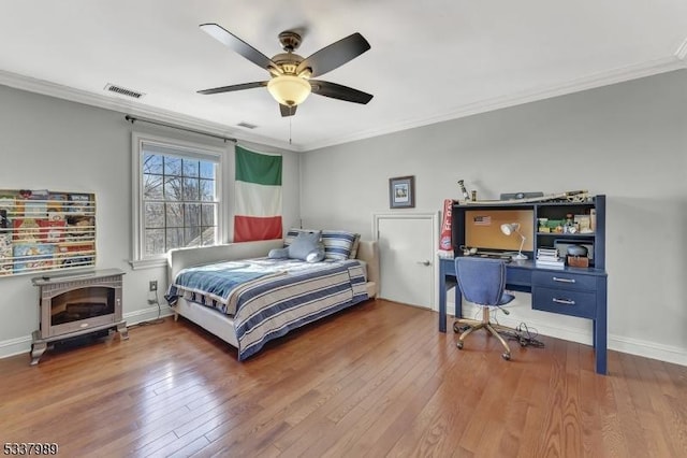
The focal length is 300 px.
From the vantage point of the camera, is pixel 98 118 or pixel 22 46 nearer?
pixel 22 46

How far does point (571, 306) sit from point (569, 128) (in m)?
1.69

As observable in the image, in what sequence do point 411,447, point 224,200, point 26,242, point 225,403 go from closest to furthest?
point 411,447
point 225,403
point 26,242
point 224,200

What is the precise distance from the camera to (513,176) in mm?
3221

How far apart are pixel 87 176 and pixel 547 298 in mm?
4479

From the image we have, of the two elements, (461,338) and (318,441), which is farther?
(461,338)

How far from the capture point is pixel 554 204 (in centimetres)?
272

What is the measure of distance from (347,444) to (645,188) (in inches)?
123

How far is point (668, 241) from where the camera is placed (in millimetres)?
2498

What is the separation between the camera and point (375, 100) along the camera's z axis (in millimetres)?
3268

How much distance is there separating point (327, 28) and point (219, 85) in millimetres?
1362

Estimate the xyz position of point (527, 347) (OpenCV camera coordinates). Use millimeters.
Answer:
(1688, 1087, 2771)

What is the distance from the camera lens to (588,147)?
9.23 feet

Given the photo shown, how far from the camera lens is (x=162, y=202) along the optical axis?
3.67 meters

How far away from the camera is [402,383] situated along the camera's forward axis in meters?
2.22

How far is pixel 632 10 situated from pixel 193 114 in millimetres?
4004

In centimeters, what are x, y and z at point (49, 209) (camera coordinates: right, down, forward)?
(-276, -19, 284)

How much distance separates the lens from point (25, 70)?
253 centimetres

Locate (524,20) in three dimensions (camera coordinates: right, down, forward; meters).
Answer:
(1.16, -1.33, 1.93)

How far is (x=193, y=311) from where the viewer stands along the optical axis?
3203mm

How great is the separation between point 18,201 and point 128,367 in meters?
1.79

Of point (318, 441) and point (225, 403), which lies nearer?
point (318, 441)

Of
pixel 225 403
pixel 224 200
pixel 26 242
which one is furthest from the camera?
pixel 224 200
